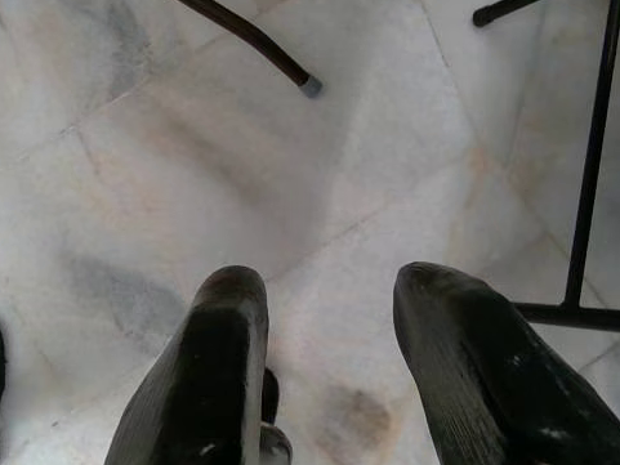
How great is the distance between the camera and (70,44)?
70.2 centimetres

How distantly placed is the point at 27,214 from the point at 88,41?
0.25 metres

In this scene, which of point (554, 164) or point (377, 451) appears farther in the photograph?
point (554, 164)

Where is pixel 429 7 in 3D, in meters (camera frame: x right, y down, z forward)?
(0.169, -0.318, 0.756)

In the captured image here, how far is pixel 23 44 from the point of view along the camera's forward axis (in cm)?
69.7

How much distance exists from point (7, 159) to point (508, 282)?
0.68 meters

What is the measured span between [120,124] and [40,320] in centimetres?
27.5

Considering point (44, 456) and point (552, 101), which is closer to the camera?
point (44, 456)

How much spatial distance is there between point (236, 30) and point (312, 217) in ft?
0.81

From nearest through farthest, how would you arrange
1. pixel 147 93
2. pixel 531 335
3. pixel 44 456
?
1. pixel 531 335
2. pixel 44 456
3. pixel 147 93

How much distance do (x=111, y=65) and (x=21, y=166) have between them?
7.19 inches

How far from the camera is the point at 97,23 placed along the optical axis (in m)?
0.71

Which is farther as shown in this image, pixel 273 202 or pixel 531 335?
pixel 273 202

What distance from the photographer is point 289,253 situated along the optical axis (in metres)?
0.68

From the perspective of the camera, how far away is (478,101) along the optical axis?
73.7 cm

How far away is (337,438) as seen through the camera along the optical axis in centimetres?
64.3

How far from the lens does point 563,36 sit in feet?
2.51

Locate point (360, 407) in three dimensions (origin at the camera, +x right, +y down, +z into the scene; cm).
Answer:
(6.2, 22.0, 65.2)

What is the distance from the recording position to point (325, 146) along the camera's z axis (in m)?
0.71

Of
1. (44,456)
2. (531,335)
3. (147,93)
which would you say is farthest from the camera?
(147,93)

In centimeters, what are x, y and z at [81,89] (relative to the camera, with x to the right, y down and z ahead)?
(-30.9, -19.3, 69.1)

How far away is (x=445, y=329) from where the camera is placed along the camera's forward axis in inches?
2.99

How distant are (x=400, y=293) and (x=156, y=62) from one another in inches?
27.13
